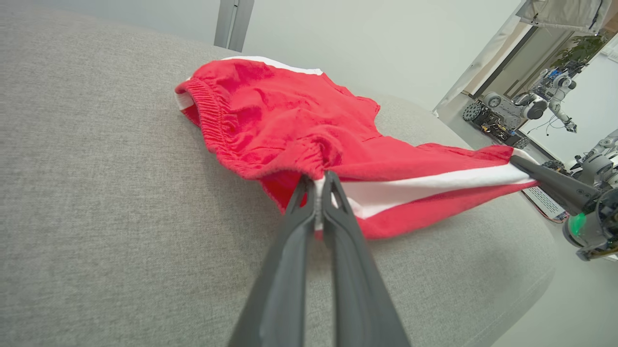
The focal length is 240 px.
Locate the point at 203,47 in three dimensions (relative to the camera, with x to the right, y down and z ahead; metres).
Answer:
(-0.153, -0.175, 0.342)

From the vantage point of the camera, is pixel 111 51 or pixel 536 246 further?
pixel 536 246

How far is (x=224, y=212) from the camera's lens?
0.17 meters

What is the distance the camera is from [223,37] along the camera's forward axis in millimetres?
624

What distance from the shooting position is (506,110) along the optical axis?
2.57 metres

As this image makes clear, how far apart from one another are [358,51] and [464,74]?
1.966 ft

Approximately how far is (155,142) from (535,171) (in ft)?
1.21

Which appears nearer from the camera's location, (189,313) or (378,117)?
(189,313)

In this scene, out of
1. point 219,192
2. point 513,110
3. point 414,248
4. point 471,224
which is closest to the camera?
point 219,192

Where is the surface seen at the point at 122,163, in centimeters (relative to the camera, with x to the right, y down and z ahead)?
(-12.7, -0.2, 15.8)

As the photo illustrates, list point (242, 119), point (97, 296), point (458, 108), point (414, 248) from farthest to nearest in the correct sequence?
point (458, 108) > point (414, 248) > point (242, 119) > point (97, 296)

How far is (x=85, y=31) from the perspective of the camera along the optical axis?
246mm

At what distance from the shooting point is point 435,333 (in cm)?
18.6

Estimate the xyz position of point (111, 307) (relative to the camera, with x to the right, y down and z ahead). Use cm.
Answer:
(-9.8, 7.1, 11.2)

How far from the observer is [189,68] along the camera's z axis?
0.897 feet

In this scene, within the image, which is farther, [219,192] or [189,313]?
[219,192]

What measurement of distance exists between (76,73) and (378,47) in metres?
0.82

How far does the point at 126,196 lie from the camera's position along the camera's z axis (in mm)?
146

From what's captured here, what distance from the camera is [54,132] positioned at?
151 millimetres

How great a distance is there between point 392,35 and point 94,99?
851 millimetres

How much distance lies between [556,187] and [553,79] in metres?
3.54

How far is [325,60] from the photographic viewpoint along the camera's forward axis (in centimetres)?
76.9

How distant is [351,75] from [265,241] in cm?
80.3
